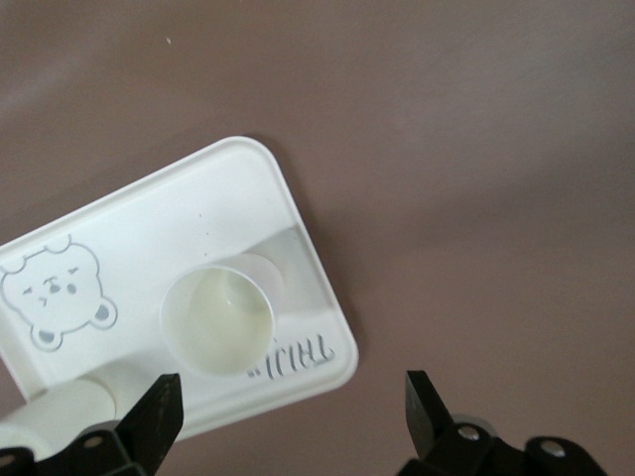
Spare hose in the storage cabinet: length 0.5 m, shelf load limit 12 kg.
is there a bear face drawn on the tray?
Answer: Yes, on the left side
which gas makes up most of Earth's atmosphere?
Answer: Nitrogen
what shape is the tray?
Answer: It's a rectangle with rounded corners.
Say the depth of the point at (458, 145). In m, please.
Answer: 0.286 metres
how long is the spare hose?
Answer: The spare hose is 0.5 m long.
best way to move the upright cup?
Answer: Grip gently and keep it level
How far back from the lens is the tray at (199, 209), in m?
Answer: 0.310 metres
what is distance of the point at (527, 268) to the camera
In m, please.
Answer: 0.297 metres
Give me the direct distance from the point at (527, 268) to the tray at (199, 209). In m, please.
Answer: 0.263 metres
